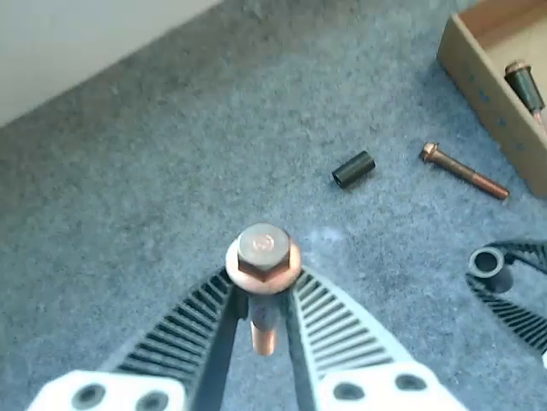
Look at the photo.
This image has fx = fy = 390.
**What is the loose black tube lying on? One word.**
Carpet

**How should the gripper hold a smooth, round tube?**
Gently but firmly, around its sides

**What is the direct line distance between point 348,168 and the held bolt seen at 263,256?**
23.0 cm.

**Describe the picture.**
A ribbed gripper holds a copper-coloured hex bolt above a blue-grey carpet, with another bolt, dark tubes, a second gripper and a cardboard box nearby.

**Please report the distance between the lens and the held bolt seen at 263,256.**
11.0 cm.

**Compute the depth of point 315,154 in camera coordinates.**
35.2 cm.

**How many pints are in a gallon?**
Eight pints

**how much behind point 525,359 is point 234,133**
9.8 cm.

